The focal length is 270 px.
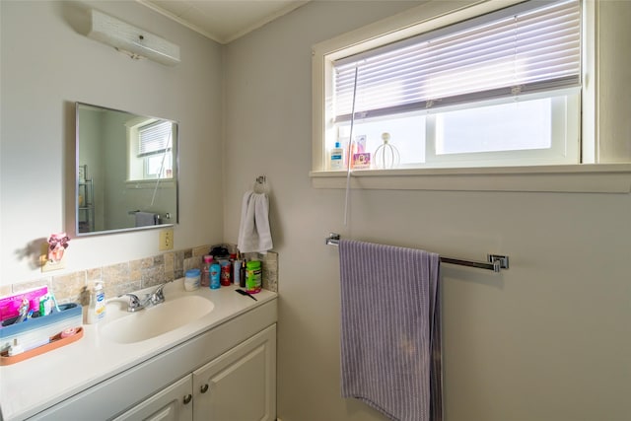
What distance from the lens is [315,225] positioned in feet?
4.52

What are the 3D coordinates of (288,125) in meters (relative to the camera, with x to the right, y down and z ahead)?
(-0.15, -0.46, 1.46)

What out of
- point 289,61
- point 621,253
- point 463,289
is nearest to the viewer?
point 621,253

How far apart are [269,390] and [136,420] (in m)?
0.73

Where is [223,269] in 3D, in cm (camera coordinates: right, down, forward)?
(-57, 36, 165)

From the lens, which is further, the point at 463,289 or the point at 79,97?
the point at 79,97

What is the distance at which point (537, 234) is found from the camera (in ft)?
2.88

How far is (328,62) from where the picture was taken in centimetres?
134

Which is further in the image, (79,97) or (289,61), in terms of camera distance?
(289,61)

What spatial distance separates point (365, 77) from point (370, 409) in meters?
1.55

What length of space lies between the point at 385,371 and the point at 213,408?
0.78m

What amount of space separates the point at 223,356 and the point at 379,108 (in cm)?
135

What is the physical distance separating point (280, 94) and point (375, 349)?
1.36 meters

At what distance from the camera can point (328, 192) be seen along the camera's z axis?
132 centimetres

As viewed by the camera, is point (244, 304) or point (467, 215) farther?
point (244, 304)

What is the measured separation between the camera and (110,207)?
4.25 feet

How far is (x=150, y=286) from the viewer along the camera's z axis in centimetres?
145

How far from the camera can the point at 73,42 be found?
45.9 inches

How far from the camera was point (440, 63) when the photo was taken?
1101 mm

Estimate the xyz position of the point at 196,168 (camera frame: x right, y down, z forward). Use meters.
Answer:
(-0.74, -0.26, 1.66)

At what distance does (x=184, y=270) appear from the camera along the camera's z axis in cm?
161

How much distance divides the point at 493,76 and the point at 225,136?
4.91 ft

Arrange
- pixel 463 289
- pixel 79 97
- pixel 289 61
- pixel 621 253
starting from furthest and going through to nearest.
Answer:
pixel 289 61
pixel 79 97
pixel 463 289
pixel 621 253
